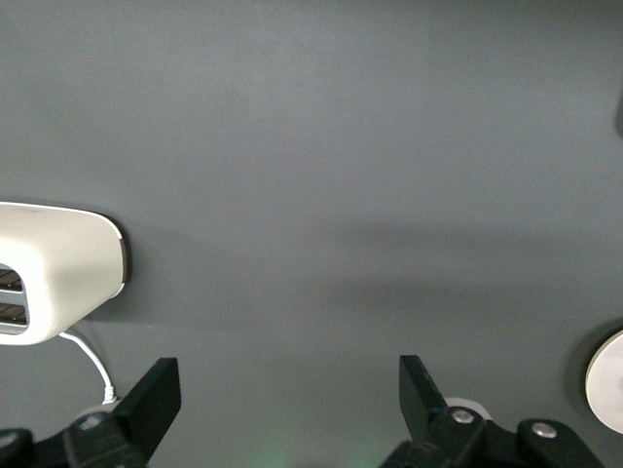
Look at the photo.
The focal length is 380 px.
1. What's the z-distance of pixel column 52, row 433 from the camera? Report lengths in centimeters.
~66.6 cm
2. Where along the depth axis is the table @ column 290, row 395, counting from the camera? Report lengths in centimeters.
~61.3 cm
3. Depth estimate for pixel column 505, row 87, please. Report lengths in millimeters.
~467 mm
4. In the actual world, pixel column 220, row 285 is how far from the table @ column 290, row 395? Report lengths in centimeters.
~21.7 cm
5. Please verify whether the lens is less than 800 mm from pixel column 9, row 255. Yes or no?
yes
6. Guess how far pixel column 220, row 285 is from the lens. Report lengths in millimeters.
~566 mm
